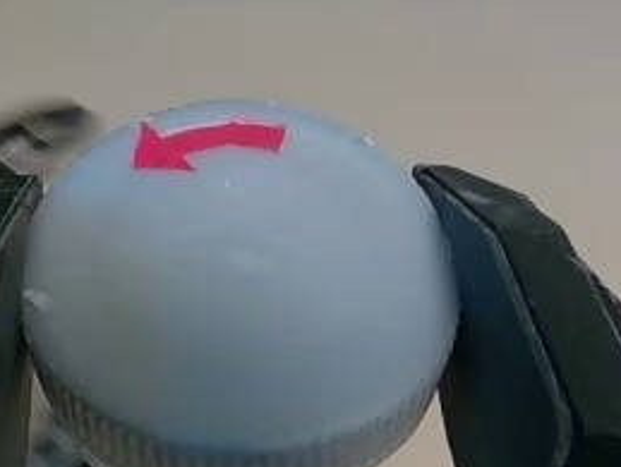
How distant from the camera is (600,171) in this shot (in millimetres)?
598

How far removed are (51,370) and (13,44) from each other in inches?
24.67

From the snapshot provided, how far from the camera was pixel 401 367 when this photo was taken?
10.6 centimetres

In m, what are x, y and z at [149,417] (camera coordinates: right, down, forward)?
(-0.016, 0.019, 0.097)

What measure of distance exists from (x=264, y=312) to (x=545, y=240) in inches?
1.25

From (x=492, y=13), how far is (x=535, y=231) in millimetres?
681

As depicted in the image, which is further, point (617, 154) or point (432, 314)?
point (617, 154)

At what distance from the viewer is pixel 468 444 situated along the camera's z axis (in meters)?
0.109

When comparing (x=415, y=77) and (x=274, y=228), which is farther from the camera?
(x=415, y=77)

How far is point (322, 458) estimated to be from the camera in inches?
4.00

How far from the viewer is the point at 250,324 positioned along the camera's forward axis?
4.03 inches

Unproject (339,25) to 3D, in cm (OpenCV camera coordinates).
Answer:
(2.2, -16.2, 73.1)

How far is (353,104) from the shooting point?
0.642 metres

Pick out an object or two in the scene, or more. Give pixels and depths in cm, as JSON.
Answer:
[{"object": "grey cap", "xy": [238, 295], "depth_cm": 10.4}]

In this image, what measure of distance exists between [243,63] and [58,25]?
0.155 meters

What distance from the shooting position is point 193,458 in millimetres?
98

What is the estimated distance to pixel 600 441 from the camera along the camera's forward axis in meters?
0.085
